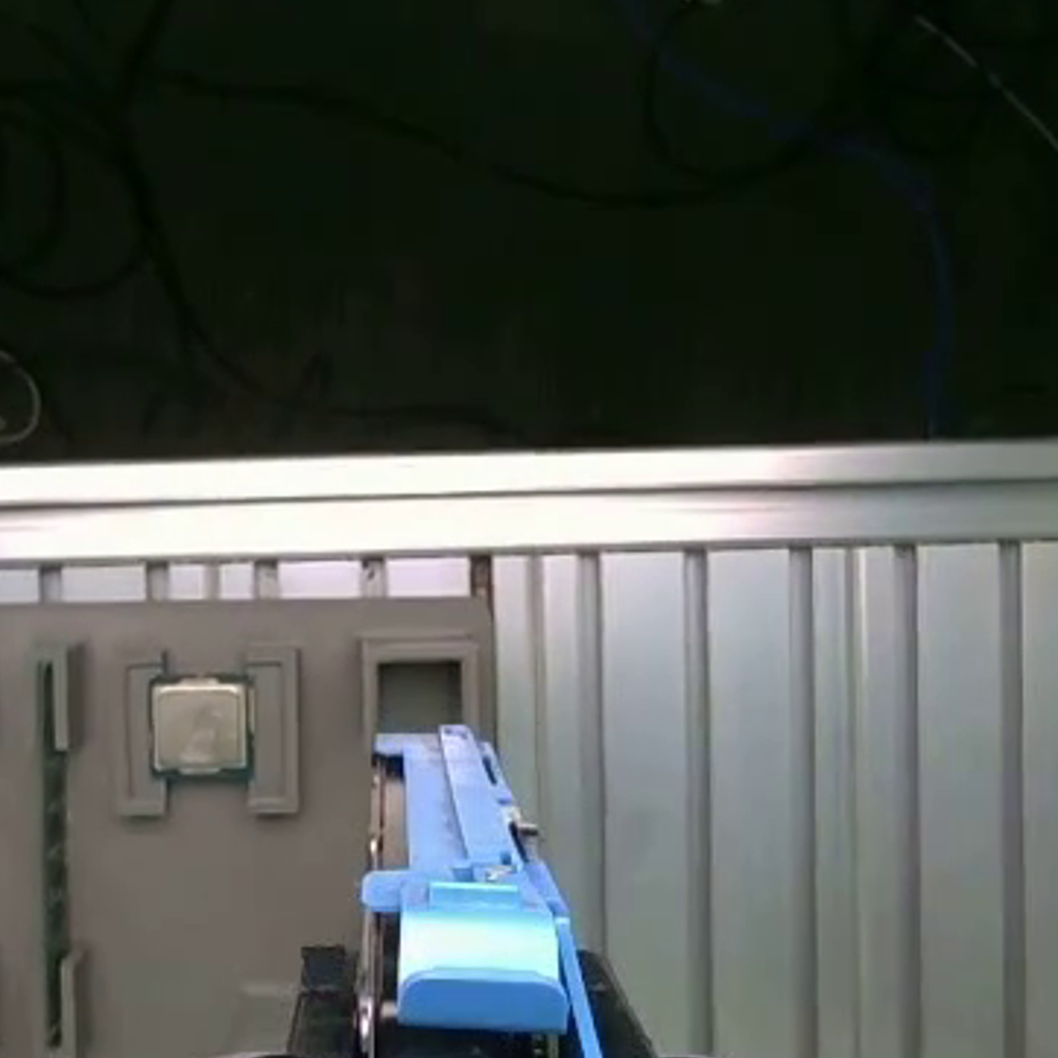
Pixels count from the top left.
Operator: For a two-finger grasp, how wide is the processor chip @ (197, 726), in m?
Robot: 0.035 m
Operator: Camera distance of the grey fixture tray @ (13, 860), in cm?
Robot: 41.8 cm
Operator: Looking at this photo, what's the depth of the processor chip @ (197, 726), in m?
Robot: 0.408 m
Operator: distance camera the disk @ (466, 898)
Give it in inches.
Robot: 5.4 in
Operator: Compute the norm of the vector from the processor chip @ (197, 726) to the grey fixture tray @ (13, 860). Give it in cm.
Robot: 8.6 cm
